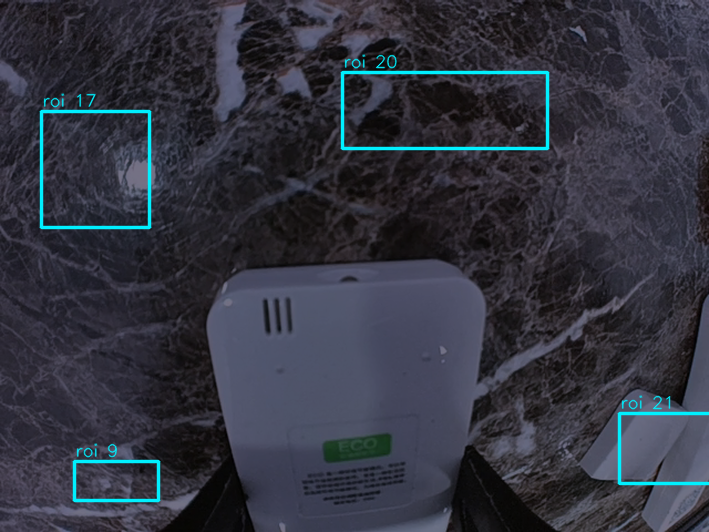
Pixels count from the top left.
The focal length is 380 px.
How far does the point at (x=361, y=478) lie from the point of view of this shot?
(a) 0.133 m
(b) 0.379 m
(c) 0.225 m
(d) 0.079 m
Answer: d
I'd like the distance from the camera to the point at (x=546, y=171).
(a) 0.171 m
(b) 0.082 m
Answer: b
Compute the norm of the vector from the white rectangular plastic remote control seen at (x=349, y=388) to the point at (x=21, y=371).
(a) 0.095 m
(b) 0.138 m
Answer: a
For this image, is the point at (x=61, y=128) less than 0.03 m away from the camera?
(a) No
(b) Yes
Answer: a
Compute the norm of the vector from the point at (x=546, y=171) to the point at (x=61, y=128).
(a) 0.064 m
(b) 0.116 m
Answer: b
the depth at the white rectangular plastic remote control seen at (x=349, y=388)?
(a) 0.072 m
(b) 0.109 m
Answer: a
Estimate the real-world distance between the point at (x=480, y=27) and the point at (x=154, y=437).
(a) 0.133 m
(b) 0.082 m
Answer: a
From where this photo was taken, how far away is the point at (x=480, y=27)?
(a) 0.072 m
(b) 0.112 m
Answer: a
